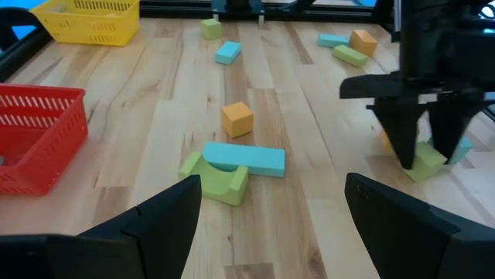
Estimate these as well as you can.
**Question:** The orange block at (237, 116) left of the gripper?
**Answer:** yes

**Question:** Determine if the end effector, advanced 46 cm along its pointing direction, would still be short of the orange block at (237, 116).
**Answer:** no

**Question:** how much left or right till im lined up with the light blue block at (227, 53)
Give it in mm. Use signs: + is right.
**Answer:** -51

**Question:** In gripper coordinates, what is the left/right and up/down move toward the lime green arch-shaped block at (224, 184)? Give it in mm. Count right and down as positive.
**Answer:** (-36, 72)

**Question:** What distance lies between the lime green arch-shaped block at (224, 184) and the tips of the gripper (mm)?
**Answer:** 150

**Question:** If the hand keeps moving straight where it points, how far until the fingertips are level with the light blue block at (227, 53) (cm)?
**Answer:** 37.6

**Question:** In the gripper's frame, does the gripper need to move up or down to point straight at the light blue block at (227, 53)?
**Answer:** up

